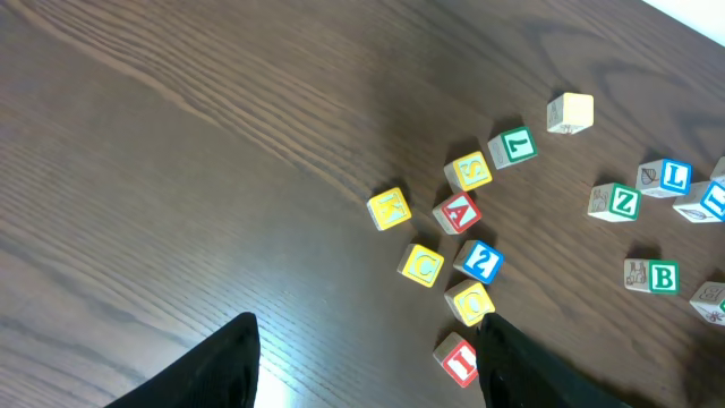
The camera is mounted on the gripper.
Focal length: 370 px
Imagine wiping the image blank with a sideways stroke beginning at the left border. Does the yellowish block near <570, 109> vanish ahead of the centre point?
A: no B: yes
A
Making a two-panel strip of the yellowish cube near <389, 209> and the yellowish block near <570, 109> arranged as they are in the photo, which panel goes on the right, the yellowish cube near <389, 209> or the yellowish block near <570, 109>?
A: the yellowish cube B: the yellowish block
B
